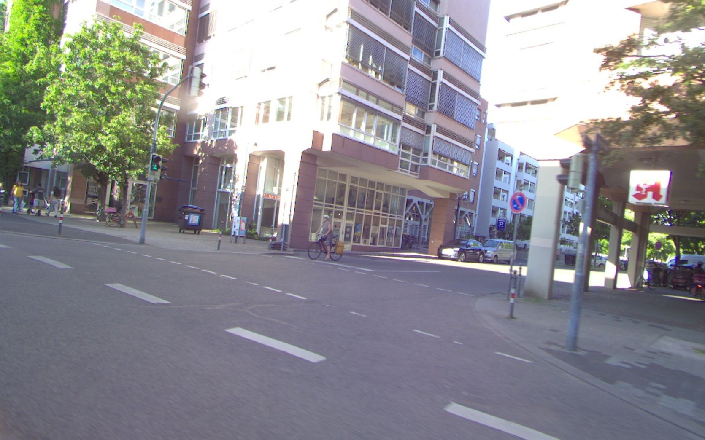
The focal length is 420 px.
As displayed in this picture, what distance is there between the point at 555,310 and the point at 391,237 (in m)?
23.9

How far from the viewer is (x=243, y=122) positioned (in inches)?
1027

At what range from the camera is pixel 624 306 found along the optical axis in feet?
42.8

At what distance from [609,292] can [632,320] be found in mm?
8365

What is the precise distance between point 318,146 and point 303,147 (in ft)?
2.70

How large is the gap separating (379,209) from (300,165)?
503 inches

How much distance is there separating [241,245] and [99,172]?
8.32 metres

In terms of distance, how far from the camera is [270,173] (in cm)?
2634

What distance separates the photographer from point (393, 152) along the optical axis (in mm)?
24824

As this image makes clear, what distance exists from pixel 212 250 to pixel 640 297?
56.7 ft

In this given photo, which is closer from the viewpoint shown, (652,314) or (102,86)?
(652,314)

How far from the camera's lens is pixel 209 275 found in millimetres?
9509

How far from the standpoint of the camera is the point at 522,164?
2726 inches

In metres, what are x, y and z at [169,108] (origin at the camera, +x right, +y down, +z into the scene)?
(-12.74, -7.53, 29.69)

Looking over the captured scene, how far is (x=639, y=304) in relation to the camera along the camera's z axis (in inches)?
551

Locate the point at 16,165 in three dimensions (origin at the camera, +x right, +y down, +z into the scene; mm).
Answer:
(-22017, -3444, 28175)

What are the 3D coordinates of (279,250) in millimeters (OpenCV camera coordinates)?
(-3154, 1293, 18080)

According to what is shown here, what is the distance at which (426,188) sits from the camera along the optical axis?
30362 millimetres

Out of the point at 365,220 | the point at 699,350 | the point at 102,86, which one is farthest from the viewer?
the point at 365,220

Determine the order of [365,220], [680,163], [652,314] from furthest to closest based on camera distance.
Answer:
[365,220] > [680,163] > [652,314]

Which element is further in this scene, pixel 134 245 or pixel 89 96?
pixel 89 96

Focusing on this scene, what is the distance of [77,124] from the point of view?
19232 mm

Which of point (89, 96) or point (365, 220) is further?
point (365, 220)
